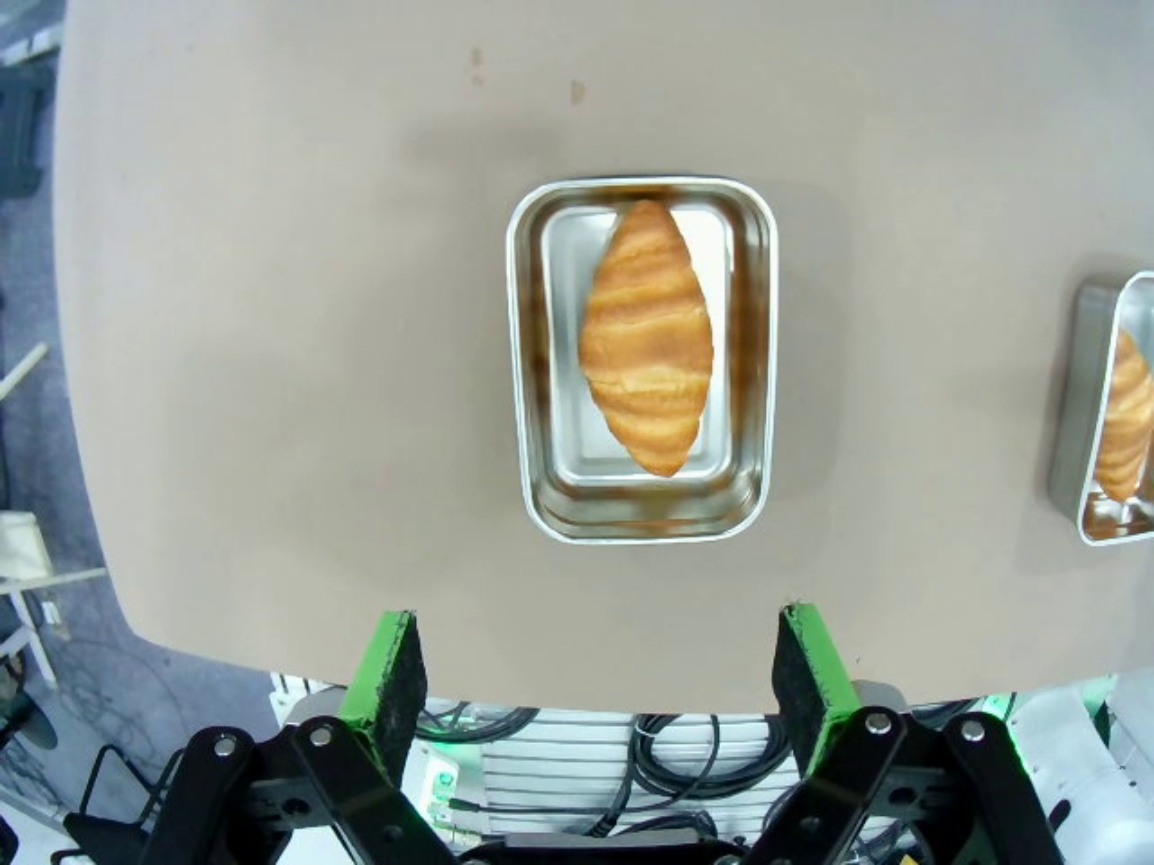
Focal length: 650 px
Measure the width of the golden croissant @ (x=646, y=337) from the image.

approximately 64 millimeters

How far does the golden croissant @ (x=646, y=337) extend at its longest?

approximately 124 millimeters

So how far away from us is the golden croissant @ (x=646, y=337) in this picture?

approximately 310 millimeters

